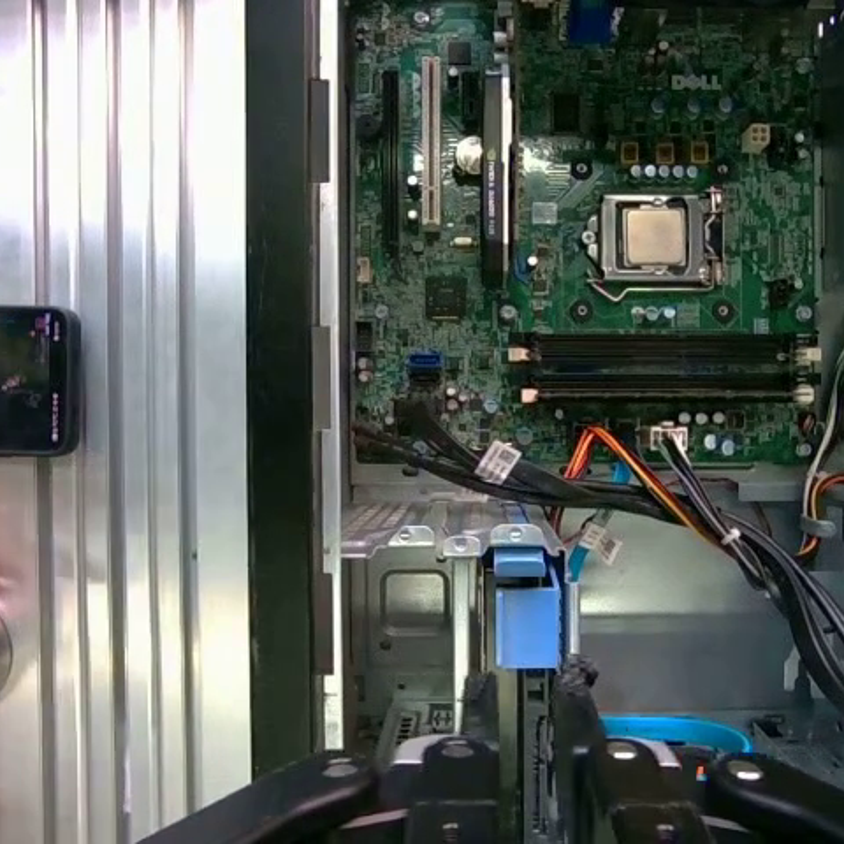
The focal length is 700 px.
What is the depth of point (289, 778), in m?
0.102
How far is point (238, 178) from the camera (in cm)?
38.0
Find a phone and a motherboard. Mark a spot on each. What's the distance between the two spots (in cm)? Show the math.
Phone: pixel (2, 385), depth: about 36.6 cm
Motherboard: pixel (584, 176), depth: about 36.5 cm
Offset in the image plane: about 32.8 cm
Depth offset = 36.6 - 36.5 = 0.1 cm
Distance = sqrt(offset in the image plane^2 + depth offset^2) = sqrt(32.8^2 + 0.1^2) = 32.8 cm
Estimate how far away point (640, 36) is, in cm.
36.4
